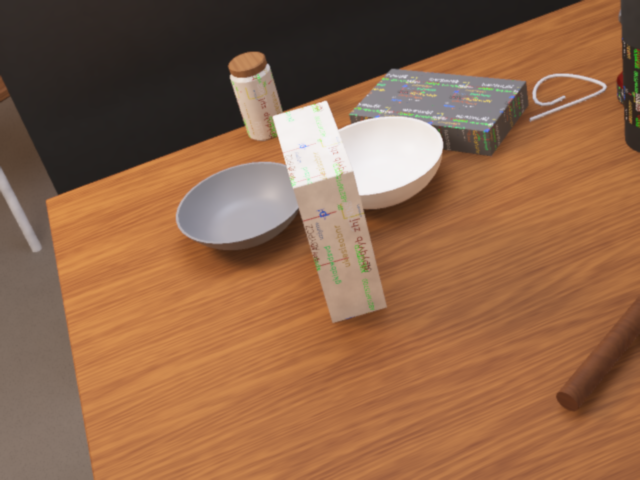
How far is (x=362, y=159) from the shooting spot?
1359 millimetres

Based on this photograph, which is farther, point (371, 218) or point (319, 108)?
point (371, 218)

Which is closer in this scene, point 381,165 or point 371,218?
point 371,218

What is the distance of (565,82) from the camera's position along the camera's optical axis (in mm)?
1425

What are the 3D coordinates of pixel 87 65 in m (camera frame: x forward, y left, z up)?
(1.665, 0.412, 0.309)

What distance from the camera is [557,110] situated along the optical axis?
4.479 ft

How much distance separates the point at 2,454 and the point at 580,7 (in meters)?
1.487

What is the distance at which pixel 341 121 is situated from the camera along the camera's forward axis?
1.482 m

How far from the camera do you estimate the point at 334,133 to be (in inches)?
42.03

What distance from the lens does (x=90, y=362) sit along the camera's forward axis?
3.810 ft

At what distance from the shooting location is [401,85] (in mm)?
1443

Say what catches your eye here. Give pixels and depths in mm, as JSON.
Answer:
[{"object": "bowl", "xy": [239, 206], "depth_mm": 1349}]

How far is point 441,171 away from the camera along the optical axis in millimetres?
1314

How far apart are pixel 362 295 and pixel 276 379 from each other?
0.141 metres

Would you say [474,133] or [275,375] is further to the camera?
[474,133]

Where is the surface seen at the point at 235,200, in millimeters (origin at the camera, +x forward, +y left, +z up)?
(1352, 122, 57)

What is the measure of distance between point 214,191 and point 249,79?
0.626 ft

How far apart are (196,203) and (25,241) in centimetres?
151.6
